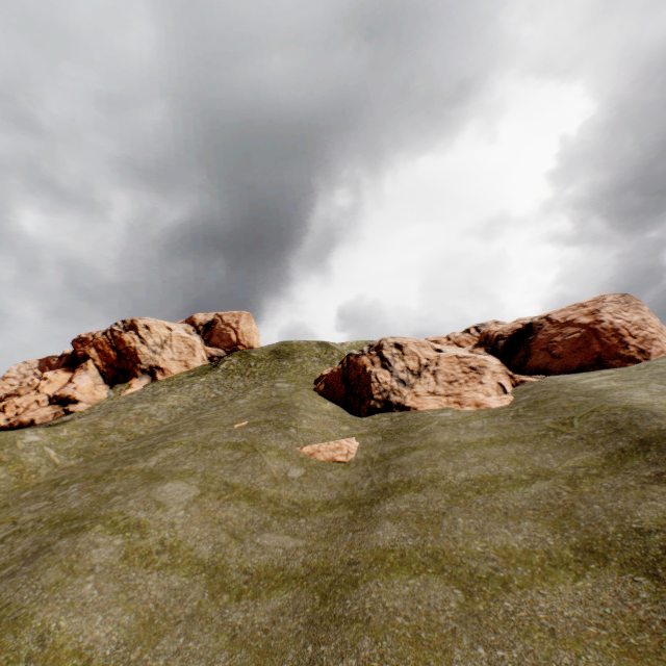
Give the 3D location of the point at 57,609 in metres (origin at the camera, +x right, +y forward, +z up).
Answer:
(-6.39, 7.73, -6.41)

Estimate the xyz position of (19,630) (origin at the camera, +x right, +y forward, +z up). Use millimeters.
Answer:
(-6798, 7215, -6437)

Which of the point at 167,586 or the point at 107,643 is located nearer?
the point at 107,643

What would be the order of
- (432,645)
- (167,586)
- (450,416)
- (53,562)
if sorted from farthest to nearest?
(450,416)
(53,562)
(167,586)
(432,645)

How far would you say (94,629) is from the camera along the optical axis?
24.0 ft

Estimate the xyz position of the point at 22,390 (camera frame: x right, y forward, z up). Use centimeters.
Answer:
(-3883, 4162, -722)

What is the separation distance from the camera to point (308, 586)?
25.6 ft

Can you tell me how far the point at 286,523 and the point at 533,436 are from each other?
9343 millimetres

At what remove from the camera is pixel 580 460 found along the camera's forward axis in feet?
32.0

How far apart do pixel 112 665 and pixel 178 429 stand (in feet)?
56.0

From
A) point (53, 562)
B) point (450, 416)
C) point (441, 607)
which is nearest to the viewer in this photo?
point (441, 607)

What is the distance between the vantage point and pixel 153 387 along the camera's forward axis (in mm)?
41438

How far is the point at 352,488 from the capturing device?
12180mm

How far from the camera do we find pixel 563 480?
9031mm

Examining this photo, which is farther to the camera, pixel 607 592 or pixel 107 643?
pixel 107 643

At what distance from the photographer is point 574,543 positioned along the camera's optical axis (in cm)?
687

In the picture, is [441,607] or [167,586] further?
[167,586]

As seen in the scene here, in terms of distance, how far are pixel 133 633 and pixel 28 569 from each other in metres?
4.47

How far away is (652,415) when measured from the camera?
32.6ft

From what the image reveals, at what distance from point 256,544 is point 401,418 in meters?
11.3

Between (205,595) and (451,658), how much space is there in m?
5.99

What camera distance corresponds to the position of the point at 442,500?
9508 millimetres

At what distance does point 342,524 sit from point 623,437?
8.66m
